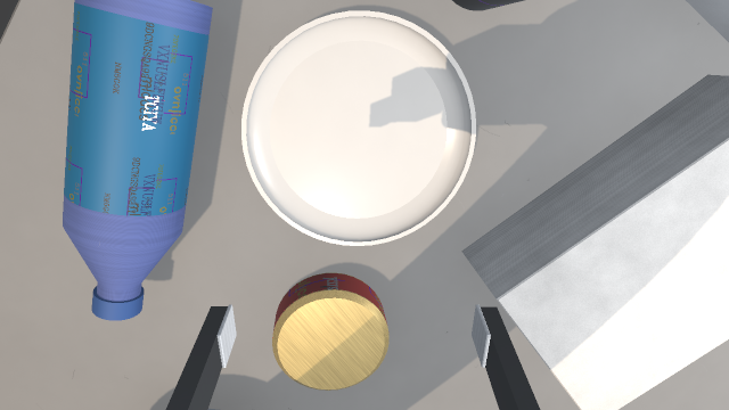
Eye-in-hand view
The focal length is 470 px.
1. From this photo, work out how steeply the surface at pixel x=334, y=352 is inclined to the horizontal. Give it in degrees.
0
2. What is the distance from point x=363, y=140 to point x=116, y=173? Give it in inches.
6.0
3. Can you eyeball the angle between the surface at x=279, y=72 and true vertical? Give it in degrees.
65
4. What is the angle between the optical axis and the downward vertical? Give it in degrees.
19
